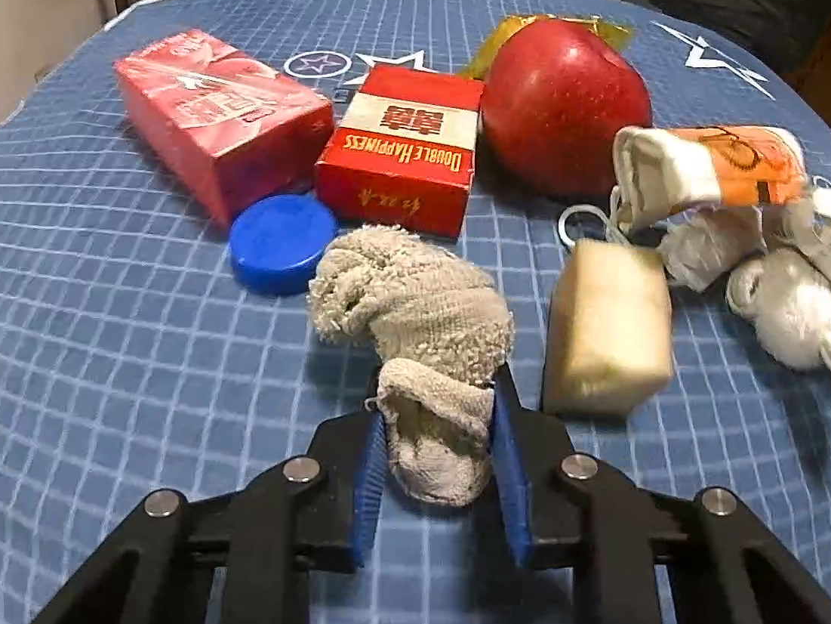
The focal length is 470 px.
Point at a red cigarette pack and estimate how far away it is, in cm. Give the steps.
Position in the image: (404, 149)
Opposite edges: (332, 134), (475, 161)
Apparent span = sqrt((475 - 332)^2 + (161 - 134)^2) = 146 px
Actual span: about 5.5 cm
Distance from the camera = focal length * actual span / apparent span = 470 * 5.5 / 146 = 17.7 cm
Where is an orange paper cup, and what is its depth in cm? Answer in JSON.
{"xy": [718, 168], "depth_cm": 13.0}
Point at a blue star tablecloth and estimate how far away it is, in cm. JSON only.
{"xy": [61, 361], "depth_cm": 11.6}
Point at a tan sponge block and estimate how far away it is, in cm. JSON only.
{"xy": [608, 335], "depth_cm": 12.0}
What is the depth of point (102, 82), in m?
0.228
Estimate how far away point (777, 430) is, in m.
0.135
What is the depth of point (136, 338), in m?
0.128
